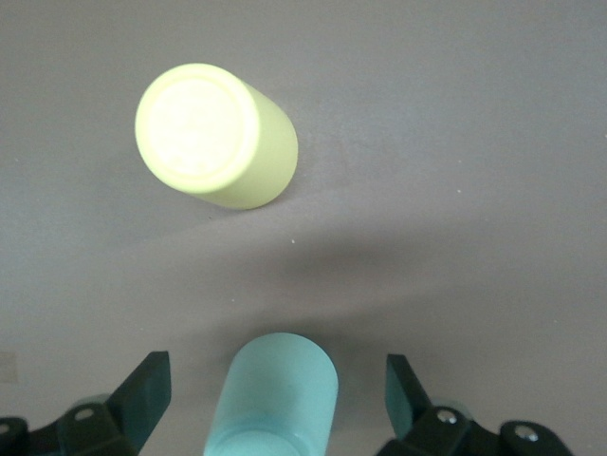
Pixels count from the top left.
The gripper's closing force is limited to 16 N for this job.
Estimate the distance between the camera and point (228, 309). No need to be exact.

about 0.25 m

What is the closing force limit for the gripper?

16 N

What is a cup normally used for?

A cup is normally used for holding drinks.

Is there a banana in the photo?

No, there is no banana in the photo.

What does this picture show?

Two pastel cups, one pale yellow-green and one light blue, sit on a plain grey surface with a black gripper's fingers at the bottom edge.

